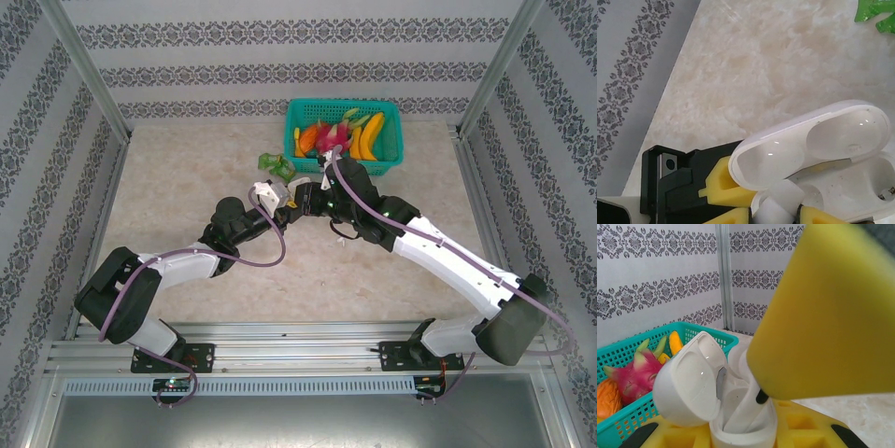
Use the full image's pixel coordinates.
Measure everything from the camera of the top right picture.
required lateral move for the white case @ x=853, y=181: right
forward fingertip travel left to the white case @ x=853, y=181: 0.013 m
